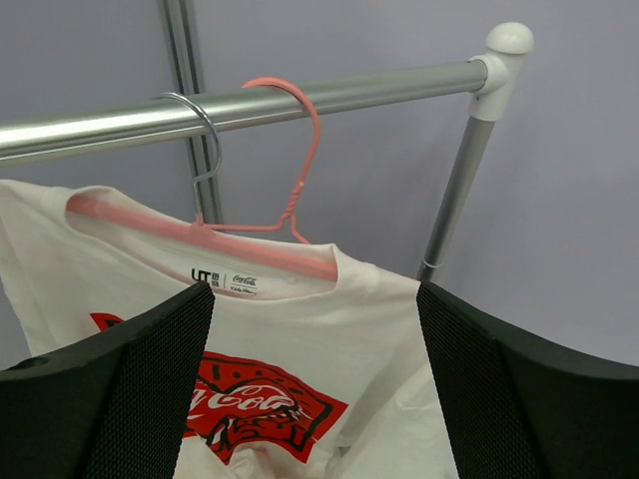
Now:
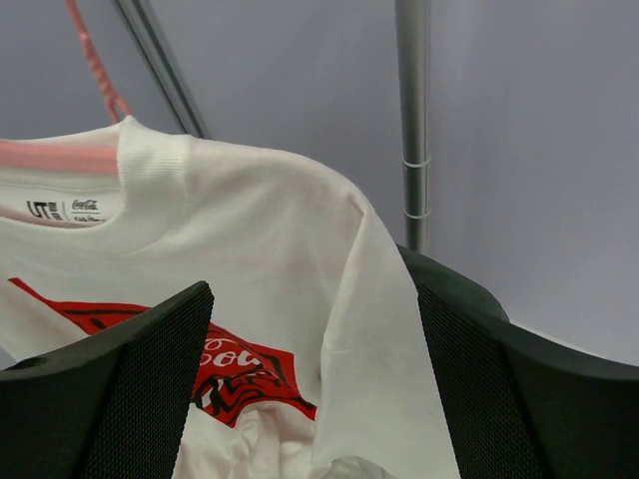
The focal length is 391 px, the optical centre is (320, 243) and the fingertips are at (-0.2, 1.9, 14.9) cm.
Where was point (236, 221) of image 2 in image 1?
[379, 316]
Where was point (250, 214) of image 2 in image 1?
[393, 314]
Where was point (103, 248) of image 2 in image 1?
[253, 315]
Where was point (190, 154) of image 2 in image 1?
[380, 278]
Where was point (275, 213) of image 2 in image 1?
[408, 316]
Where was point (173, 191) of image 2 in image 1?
[356, 295]
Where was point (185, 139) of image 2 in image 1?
[375, 267]
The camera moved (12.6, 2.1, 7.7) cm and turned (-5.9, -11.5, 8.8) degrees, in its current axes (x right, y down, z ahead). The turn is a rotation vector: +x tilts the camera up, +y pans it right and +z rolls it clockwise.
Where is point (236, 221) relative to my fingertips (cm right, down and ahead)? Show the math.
In image 1: (379, 316)
Lens distortion: small
Corrected for the turn = (379, 316) rotated by (5.9, 11.5, -8.8) degrees = (469, 261)
Shift in x = 469 - 236 = 233 px
Pixels from centre = 469 - 320 = 149 px
Depth = (focal length * move right - pixels from centre * move ahead) / shift = (391 * 12.6 - 149 * 7.7) / 233 = (4926.6 - 1147.3) / 233 = 3779.3 / 233 = 16.2 cm
Right of the camera = (x - centre x) * depth / focal length = (236 - 320) * 16.2 / 391 = -3.5 cm
Down from the camera = (y - centre y) * depth / focal length = (221 - 243) * 16.2 / 391 = -0.9 cm
From the fingertips = (right, down, depth) - fingertips = (-3.5, -0.9, 16.2) - (-0.2, 1.9, 14.9) = (-3.3, -2.8, 1.3) cm
Between the fingers? no
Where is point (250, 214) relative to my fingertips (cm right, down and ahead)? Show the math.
In image 1: (393, 314)
Lens distortion: small
Corrected for the turn = (393, 314) rotated by (5.9, 11.5, -8.8) degrees = (485, 257)
Shift in x = 485 - 250 = 235 px
Pixels from centre = 485 - 320 = 165 px
Depth = (focal length * move right - pixels from centre * move ahead) / shift = (391 * 12.6 - 165 * 7.7) / 235 = (4926.6 - 1270.5) / 235 = 3656.1 / 235 = 15.6 cm
Right of the camera = (x - centre x) * depth / focal length = (250 - 320) * 15.6 / 391 = -2.8 cm
Down from the camera = (y - centre y) * depth / focal length = (214 - 243) * 15.6 / 391 = -1.2 cm
From the fingertips = (right, down, depth) - fingertips = (-2.8, -1.2, 15.6) - (-0.2, 1.9, 14.9) = (-2.6, -3.1, 0.7) cm
Between the fingers? no
